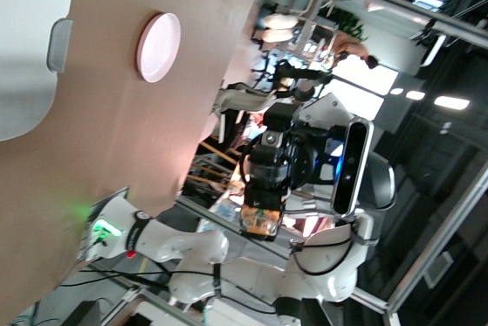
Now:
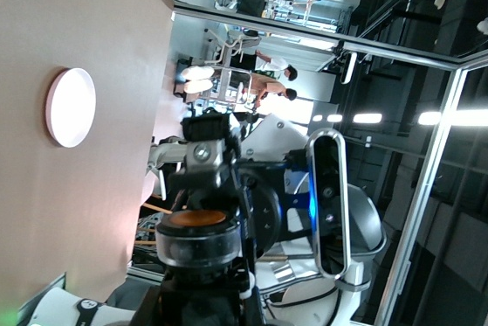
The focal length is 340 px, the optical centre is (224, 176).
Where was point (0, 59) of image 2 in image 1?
[112, 1]
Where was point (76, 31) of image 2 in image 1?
out of view
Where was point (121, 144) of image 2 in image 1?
[193, 85]
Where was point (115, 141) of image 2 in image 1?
[189, 81]
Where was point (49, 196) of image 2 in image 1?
[128, 120]
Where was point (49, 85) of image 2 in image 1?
[145, 25]
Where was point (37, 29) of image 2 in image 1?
out of view
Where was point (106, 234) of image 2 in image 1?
[165, 162]
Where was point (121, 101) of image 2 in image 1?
[201, 46]
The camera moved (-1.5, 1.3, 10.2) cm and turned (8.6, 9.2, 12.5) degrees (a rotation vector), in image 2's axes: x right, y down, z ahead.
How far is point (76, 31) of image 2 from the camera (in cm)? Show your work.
In image 1: out of view, so can't triangulate
Depth ≈ 74.4 cm
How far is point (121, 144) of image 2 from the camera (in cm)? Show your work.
In image 1: (193, 85)
Lens distortion: small
With the camera's turn undone = (193, 85) rotated by (-8.6, -9.2, -12.5) degrees = (125, 150)
Parallax in y = 150 − 144 = 6 px, too small to triangulate
Depth ≈ 115.2 cm
